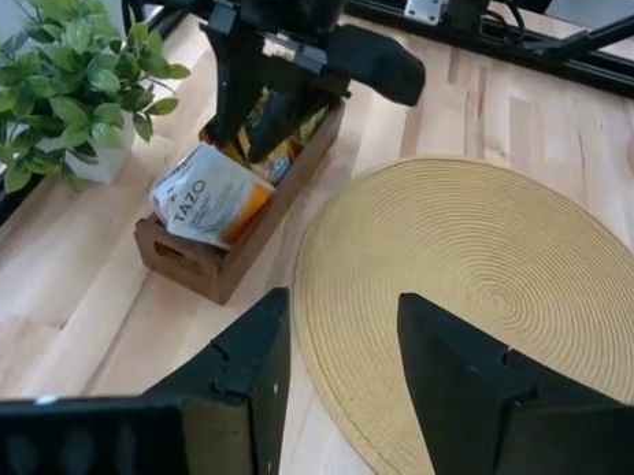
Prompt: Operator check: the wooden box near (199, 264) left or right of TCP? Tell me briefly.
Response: Left.

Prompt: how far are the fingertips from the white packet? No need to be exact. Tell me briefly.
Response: 24cm away.

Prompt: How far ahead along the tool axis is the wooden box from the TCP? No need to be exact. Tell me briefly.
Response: 21cm more.

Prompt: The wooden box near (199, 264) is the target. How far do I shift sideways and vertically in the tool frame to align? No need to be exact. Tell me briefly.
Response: Move 9cm to the left and 8cm down.

